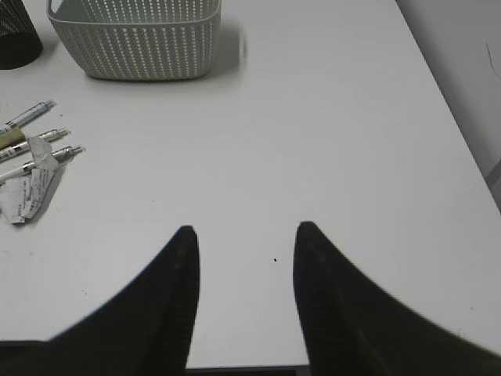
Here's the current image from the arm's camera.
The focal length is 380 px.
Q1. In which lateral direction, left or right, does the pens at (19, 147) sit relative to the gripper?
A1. Left

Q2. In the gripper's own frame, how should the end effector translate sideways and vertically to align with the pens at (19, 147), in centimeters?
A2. 25.2 cm left, then 8.1 cm down

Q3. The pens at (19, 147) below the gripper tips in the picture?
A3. No

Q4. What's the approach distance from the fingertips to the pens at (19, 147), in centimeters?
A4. Roughly 31.6 cm

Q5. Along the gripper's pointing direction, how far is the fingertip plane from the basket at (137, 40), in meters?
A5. Roughly 0.381 m

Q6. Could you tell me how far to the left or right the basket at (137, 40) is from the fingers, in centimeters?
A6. 12.3 cm left

